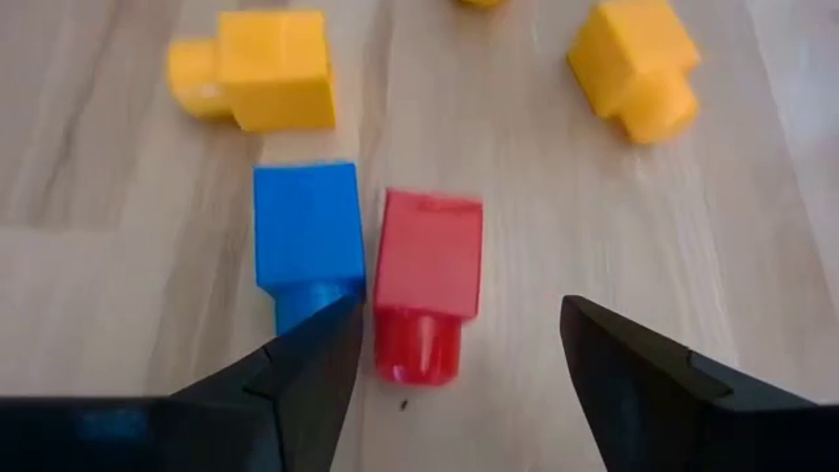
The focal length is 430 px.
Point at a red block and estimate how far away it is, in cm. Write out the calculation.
Location: (426, 294)
Edges: (415, 383), (439, 196)
Size in the image = sqrt((439 - 415)^2 + (383 - 196)^2) = 189 px
Actual size ≈ 5.4 cm
Distance from the camera = focal length * actual size / size in the image = 430 * 5.4 / 189 = 12.3 cm
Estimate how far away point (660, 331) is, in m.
0.162
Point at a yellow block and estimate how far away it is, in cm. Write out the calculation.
Location: (264, 63)
Edges: (169, 72), (331, 69)
Size in the image = sqrt((331 - 169)^2 + (72 - 69)^2) = 162 px
Actual size ≈ 5.5 cm
Distance from the camera = focal length * actual size / size in the image = 430 * 5.5 / 162 = 14.6 cm
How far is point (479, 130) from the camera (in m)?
0.182
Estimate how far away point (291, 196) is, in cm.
12.9
